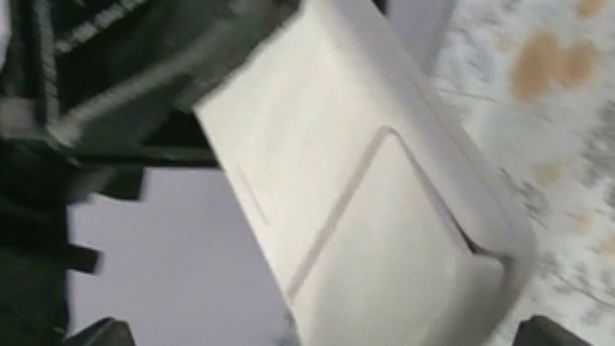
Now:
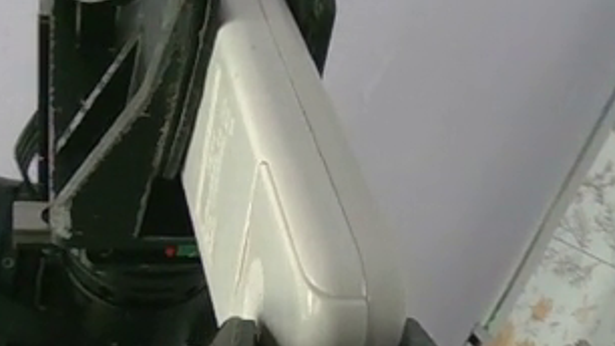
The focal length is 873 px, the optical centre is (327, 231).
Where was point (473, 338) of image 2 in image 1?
hidden
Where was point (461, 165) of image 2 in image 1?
hidden
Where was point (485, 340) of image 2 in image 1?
hidden
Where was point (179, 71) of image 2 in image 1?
moved
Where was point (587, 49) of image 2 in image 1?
out of view
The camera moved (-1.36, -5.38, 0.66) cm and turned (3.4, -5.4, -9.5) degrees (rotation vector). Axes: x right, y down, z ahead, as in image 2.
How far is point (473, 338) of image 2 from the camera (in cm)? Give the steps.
Match in image 1: hidden, so can't triangulate
Depth ≈ 73.8 cm
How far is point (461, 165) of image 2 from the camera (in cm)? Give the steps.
Match in image 1: hidden, so can't triangulate
Depth ≈ 72.7 cm
